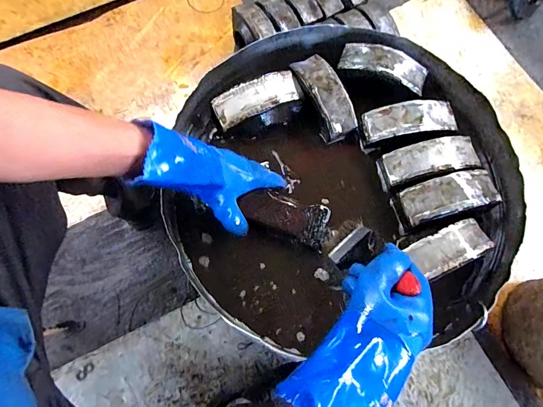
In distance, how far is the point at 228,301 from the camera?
1.712ft

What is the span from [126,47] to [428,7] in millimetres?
999

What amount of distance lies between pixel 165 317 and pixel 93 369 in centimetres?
19.0

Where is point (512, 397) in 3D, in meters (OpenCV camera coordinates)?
(0.567, 0.457, 0.781)

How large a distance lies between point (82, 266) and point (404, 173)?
78.2cm

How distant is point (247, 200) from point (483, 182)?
1.246 feet

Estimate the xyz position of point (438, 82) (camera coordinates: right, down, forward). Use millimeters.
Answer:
(310, -225, 628)

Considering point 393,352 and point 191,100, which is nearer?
point 393,352

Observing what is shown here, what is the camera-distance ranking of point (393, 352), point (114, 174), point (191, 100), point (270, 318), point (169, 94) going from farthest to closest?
point (169, 94) > point (191, 100) > point (270, 318) > point (114, 174) > point (393, 352)

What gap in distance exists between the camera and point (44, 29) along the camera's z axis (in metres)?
1.080

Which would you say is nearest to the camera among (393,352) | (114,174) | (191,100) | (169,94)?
(393,352)

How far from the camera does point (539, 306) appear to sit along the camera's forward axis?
76.2 centimetres

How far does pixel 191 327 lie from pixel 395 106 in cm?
65.7

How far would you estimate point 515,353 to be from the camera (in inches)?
31.58

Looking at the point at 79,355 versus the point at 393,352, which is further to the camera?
the point at 79,355

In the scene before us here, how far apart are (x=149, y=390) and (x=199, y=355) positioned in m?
0.131

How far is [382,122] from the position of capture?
586 millimetres

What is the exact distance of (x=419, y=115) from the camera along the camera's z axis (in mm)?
573

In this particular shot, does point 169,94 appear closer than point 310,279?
No

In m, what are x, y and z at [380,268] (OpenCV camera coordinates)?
(0.115, 0.069, 0.353)

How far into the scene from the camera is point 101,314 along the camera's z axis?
817 millimetres

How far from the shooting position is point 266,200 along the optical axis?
0.539 m

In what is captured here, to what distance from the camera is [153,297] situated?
82.7 centimetres
